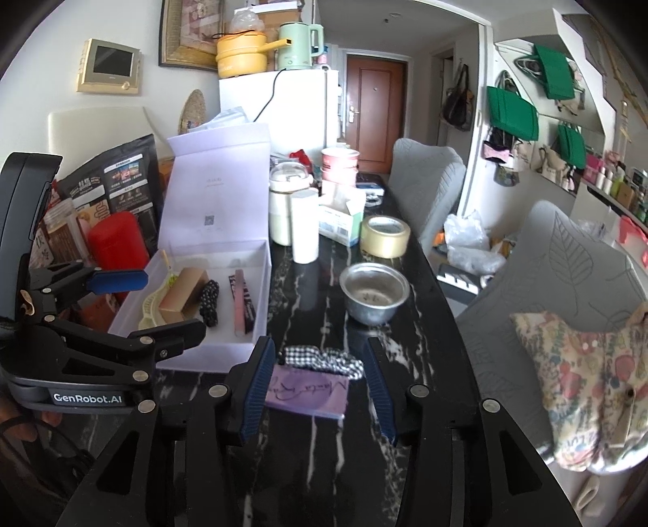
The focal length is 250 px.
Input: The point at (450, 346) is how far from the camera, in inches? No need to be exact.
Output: approx. 12 inches
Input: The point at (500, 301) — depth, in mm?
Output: approx. 412 millimeters
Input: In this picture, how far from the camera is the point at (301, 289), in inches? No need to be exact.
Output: approx. 16 inches
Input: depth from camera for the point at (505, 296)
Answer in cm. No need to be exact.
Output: approx. 40 centimeters
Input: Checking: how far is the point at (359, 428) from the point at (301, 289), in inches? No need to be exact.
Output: approx. 10 inches
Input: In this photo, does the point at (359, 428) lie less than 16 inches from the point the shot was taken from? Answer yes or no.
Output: yes
